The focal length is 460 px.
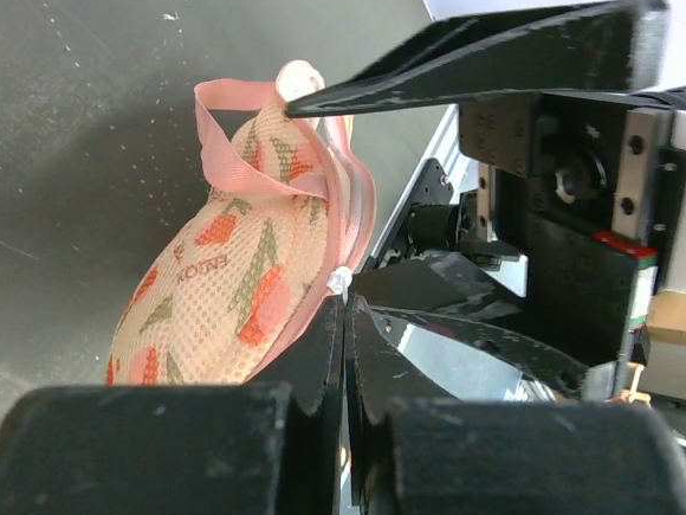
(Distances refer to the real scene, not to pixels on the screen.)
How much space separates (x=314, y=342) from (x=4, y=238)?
26.9 centimetres

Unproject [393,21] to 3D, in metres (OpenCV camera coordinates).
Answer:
(0.061, -0.284, 0.549)

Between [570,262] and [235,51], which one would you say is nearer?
[570,262]

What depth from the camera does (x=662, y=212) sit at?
5.66 inches

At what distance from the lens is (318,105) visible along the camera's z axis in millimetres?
169

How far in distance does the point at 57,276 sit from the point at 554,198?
0.984 ft

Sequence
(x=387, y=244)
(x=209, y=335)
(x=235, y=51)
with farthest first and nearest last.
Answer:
1. (x=387, y=244)
2. (x=235, y=51)
3. (x=209, y=335)

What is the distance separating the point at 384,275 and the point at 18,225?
23.2 cm

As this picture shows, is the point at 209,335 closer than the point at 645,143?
No

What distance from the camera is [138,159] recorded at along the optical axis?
336 millimetres

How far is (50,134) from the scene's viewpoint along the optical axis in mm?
293

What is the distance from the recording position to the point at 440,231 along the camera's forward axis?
538 millimetres

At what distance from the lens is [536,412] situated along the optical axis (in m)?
0.033

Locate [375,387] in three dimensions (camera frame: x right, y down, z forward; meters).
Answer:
(0.005, 0.021, 0.077)

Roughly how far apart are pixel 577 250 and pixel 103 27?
1.079 feet

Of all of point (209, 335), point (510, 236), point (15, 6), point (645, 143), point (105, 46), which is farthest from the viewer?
point (105, 46)

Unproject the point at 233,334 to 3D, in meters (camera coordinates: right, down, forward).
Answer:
(-0.042, 0.029, 0.177)

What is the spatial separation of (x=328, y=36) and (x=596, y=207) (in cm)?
38.5

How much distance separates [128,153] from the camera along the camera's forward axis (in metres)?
0.331

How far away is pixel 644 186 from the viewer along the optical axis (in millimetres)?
141

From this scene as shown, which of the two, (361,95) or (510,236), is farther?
(510,236)

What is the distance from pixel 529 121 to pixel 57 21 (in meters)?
0.299

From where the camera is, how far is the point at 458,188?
0.679 metres
